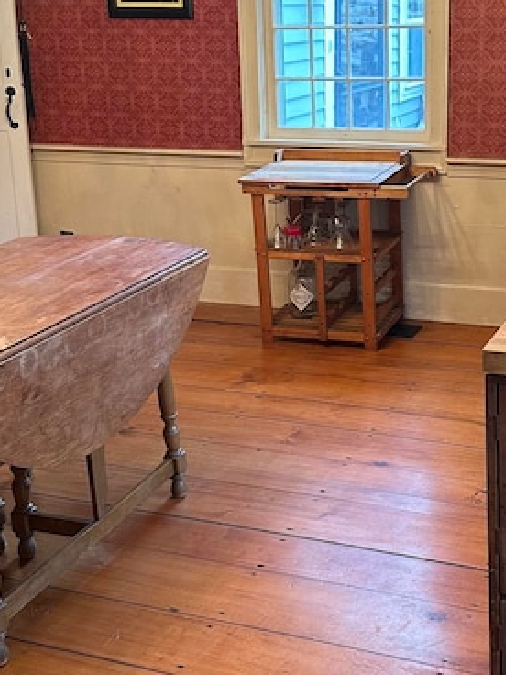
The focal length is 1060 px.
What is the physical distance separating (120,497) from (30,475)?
0.89ft

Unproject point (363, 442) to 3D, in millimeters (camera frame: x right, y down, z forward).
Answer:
(361, 338, 3443)

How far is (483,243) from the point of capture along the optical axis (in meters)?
4.45

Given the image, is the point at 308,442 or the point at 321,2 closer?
the point at 308,442

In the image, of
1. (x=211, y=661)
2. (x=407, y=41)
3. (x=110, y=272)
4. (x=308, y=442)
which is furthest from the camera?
(x=407, y=41)

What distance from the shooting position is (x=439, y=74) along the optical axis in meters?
4.32

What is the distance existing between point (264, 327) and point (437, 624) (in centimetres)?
221

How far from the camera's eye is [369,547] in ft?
9.18

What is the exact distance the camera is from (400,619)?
247cm

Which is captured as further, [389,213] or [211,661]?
[389,213]

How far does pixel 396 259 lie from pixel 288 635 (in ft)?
7.89

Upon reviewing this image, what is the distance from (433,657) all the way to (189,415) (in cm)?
162

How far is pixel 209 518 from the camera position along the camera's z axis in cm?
303

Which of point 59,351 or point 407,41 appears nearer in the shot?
point 59,351

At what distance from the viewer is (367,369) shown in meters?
4.13

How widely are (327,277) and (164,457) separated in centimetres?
158

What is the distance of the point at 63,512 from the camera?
307cm

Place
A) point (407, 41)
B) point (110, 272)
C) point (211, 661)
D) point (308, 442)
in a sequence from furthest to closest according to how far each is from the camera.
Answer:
point (407, 41) > point (308, 442) > point (110, 272) > point (211, 661)

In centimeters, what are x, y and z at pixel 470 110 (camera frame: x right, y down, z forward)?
(90, -94, 430)

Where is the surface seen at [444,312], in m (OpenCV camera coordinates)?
(0.84, -0.11, 4.62)

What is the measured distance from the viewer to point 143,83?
494 cm

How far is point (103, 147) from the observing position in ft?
16.8

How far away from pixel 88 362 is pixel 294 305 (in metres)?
2.10
